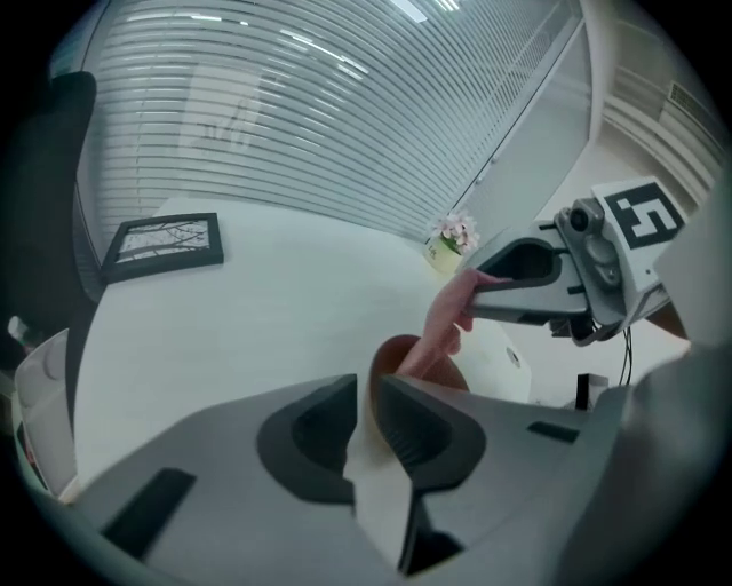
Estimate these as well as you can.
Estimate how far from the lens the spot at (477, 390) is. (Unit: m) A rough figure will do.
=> The distance from the camera to the spot at (477, 390) is 0.23 m.
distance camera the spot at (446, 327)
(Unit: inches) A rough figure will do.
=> The spot at (446, 327) is at a depth of 5 in.
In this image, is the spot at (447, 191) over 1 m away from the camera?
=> Nope
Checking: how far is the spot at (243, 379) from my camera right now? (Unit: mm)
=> The depth of the spot at (243, 379) is 114 mm.
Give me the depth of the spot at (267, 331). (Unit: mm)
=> Along the camera's viewing axis, the spot at (267, 331) is 153 mm out.
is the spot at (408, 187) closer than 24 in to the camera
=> Yep
